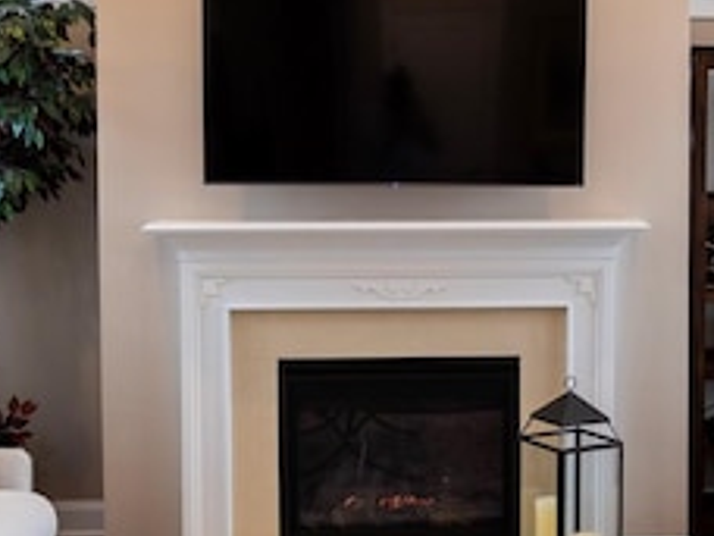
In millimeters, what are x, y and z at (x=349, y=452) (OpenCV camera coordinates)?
(-17, 632, 4100)

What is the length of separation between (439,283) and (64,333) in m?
1.55

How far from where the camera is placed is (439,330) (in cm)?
401

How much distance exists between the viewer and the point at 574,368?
13.1ft

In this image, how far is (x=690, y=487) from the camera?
161 inches

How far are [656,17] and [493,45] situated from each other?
593mm

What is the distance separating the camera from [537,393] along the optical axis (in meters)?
4.04

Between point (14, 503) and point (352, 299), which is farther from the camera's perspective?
point (352, 299)

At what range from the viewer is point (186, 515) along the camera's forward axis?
4.03 meters

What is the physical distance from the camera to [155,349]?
4088 millimetres

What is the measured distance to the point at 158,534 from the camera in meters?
4.16

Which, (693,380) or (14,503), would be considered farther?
(693,380)

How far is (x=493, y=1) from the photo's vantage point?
3.81 metres

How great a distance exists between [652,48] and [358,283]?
129cm

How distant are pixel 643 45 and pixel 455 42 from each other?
0.66 meters

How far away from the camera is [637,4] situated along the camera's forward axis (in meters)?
3.91

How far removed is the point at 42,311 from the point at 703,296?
2.47 metres

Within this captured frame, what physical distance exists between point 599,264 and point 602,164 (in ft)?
1.15

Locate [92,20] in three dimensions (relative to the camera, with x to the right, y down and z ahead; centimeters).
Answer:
(-94, -89, 428)

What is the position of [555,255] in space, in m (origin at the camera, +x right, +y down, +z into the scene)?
(0.68, -0.04, 3.92)
